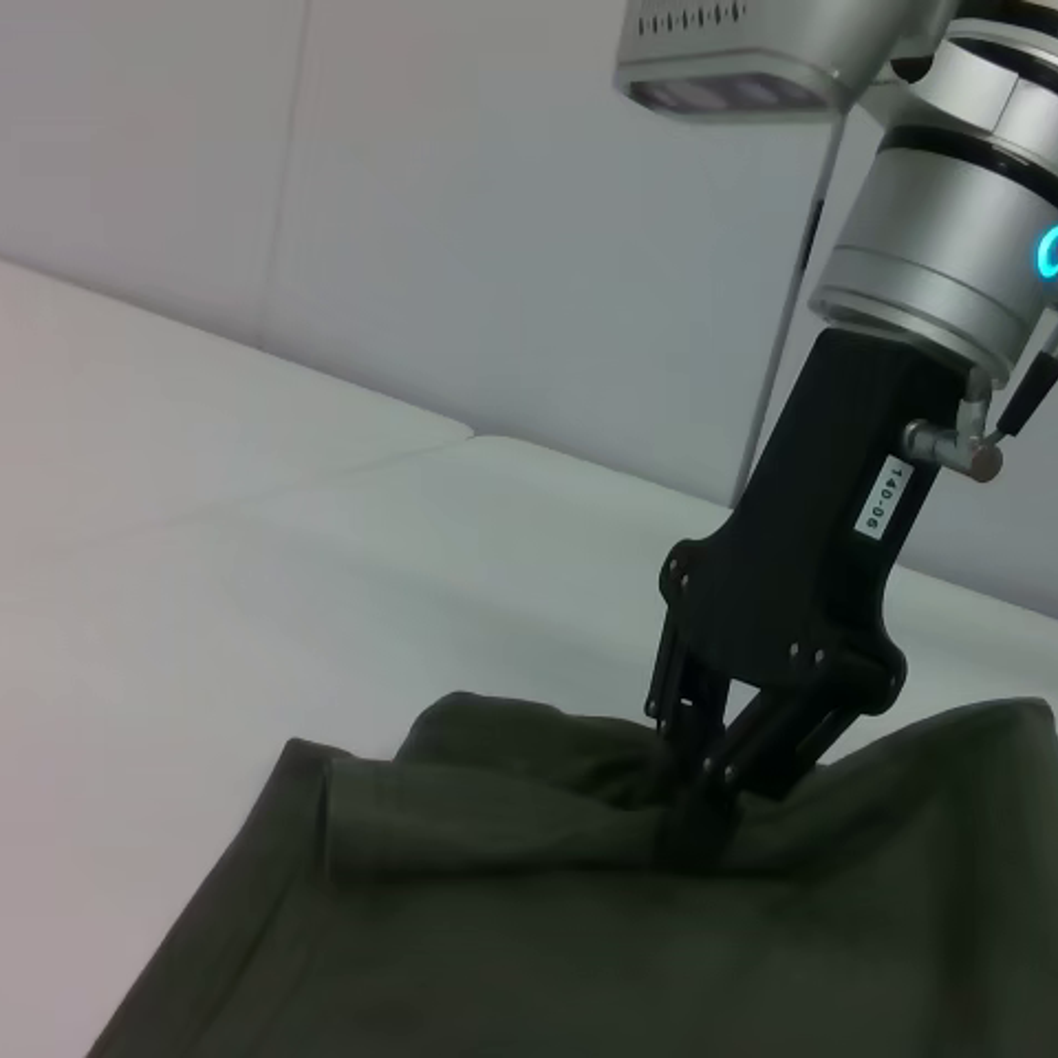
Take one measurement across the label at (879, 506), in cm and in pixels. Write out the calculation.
Actual size ≈ 2.2 cm
Opposite edges: (866, 536), (902, 460)
Apparent size = √((902 - 866)² + (536 - 460)²) = 84 px
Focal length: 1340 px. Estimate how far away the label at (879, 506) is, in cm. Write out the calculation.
Depth = focal length · actual size / apparent size = 1340 · 2.2 / 84 = 35.1 cm
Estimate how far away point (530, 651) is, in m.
0.56
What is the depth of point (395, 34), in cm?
81.1
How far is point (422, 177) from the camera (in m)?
0.83
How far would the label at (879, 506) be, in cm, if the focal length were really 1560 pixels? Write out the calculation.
Depth = focal length · actual size / apparent size = 1560 · 2.2 / 84 = 40.9 cm
